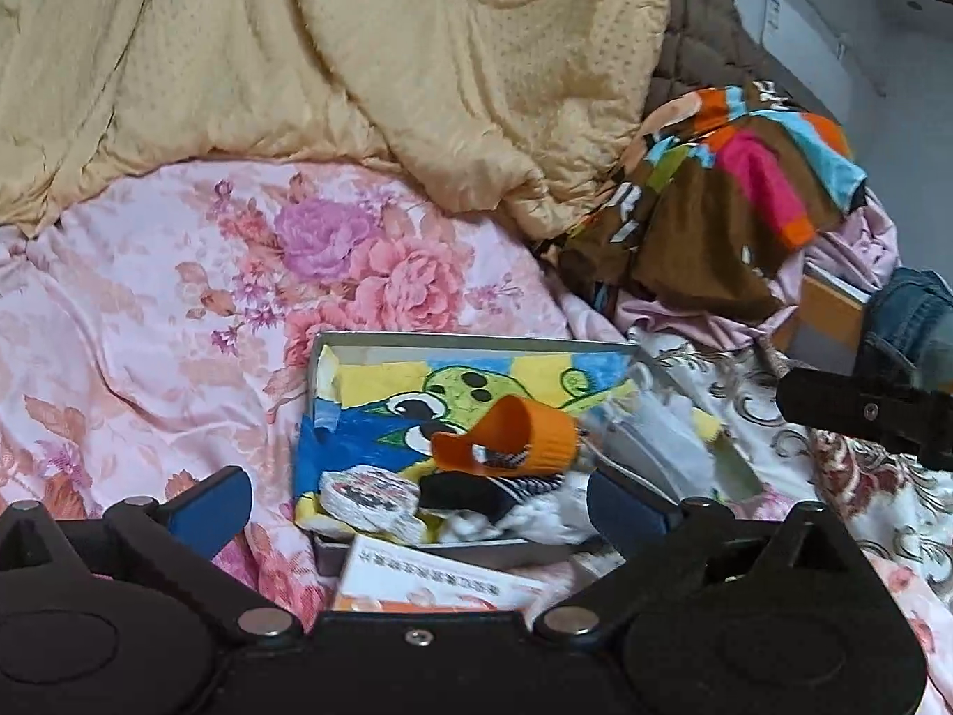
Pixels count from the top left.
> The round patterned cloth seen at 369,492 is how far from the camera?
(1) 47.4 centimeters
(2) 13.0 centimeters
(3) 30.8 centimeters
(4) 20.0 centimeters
3
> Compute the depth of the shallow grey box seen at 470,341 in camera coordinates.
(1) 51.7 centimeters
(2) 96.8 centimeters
1
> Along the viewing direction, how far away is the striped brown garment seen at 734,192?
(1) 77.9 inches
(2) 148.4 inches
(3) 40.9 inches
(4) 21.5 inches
4
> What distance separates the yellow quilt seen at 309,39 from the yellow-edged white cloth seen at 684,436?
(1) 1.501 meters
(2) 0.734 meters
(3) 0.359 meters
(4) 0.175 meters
2
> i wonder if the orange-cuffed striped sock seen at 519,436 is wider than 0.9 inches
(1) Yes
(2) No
1
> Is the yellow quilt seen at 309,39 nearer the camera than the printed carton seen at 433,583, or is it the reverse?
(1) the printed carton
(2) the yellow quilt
1
